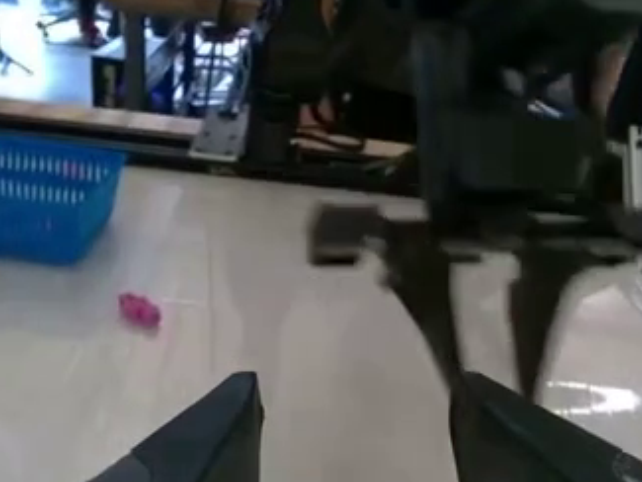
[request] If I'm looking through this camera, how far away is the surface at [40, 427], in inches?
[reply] Approximately 13.8 in.
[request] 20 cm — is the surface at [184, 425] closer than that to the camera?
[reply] Yes.
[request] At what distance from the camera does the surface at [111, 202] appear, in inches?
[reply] Approximately 22.9 in.
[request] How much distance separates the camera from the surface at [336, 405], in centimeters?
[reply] Approximately 41.0 cm.
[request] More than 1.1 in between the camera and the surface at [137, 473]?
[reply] Yes.
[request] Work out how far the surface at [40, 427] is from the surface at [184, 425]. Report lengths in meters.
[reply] Approximately 0.316 m.
